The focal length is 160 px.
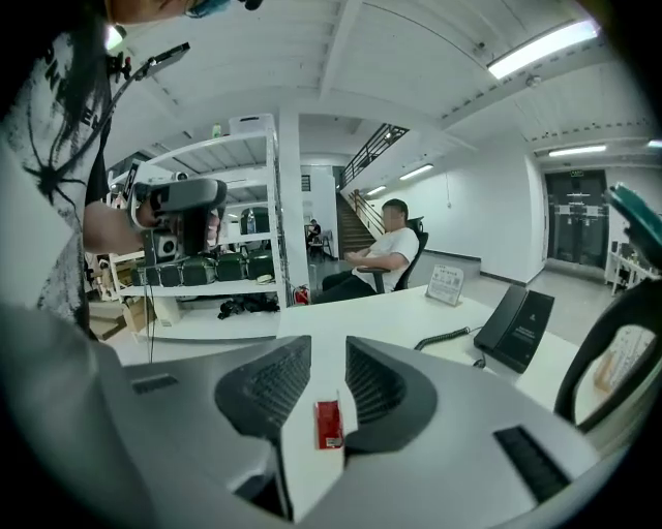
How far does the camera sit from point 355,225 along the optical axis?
4962 mm

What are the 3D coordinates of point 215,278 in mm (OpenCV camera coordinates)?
(-1120, 176, 1311)

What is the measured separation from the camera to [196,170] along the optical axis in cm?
128.1

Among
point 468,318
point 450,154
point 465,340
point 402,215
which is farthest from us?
point 450,154

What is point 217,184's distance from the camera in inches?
5.27

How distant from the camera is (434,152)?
2.82 m

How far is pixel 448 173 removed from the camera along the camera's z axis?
2.94 m

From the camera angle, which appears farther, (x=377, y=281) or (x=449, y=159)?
(x=449, y=159)

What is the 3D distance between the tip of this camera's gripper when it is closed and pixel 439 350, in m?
0.28

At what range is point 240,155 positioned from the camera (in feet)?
4.06

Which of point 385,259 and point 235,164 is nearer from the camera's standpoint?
point 385,259

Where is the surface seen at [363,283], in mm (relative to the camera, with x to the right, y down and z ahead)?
(262, 184, 1212)

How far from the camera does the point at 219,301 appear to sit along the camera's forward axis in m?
1.67

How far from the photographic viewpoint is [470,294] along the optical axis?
1912mm

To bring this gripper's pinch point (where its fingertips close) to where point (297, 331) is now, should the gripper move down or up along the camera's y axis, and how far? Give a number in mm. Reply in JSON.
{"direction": "down", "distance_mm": 122}

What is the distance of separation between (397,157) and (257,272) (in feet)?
12.76

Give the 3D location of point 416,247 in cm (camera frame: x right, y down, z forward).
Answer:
(64.4, -9.8, 108.1)

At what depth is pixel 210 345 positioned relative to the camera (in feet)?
4.07

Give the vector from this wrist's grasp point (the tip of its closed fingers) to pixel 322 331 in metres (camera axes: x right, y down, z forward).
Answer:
(-0.013, 0.120, 0.253)

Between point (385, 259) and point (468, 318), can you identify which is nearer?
point (468, 318)

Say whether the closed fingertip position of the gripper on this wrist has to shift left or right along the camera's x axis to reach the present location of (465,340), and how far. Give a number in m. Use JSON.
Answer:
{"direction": "right", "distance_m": 0.288}

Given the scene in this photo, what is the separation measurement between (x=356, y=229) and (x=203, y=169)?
4160mm

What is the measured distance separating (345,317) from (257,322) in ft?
4.43

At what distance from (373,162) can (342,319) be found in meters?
4.90

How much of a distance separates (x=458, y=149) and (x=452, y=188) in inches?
37.46

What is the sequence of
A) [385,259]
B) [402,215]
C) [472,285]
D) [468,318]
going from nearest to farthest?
[468,318] → [385,259] → [402,215] → [472,285]

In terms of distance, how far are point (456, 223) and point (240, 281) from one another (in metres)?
4.36
